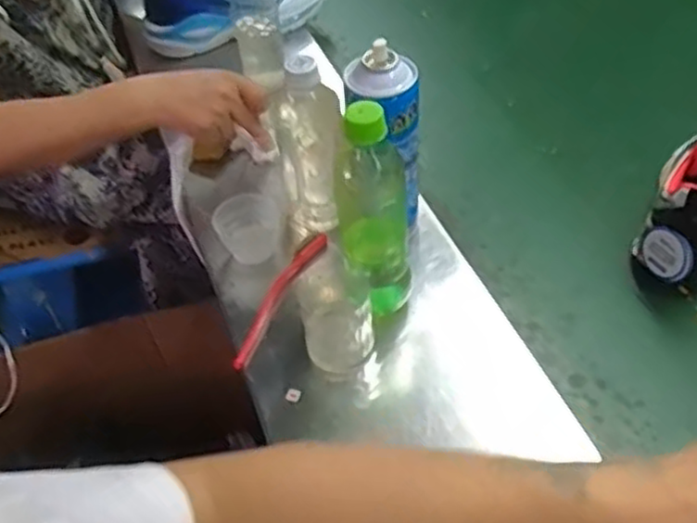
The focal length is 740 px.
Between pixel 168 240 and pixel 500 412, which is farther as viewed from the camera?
pixel 168 240

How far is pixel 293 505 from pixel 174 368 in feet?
2.470

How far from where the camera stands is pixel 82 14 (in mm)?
994

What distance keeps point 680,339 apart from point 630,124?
0.295 meters

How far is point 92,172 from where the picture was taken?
100.6 centimetres

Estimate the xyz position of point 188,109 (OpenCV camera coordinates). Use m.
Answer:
(-0.171, -0.162, 0.787)

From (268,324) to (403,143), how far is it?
209mm

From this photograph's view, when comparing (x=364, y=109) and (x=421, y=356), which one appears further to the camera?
(x=421, y=356)

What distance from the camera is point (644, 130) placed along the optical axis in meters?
0.845

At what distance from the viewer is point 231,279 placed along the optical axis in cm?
73.6

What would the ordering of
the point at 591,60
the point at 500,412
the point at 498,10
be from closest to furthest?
the point at 500,412
the point at 591,60
the point at 498,10

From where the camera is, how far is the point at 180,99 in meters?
0.786

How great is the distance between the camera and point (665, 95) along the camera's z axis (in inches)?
34.10

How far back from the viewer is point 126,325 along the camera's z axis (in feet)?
3.338

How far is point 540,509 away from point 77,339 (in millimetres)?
804

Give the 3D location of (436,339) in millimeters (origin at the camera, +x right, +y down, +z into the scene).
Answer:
(79, 71, 662)

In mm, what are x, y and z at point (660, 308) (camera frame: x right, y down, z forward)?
(294, 44, 694)

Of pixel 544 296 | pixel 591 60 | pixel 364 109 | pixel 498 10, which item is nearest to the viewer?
pixel 364 109

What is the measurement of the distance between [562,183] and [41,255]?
686mm

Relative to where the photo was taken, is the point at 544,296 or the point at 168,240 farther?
the point at 168,240

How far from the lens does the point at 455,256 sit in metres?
0.745

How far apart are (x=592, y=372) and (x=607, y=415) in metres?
0.044

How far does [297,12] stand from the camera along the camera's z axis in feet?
3.326
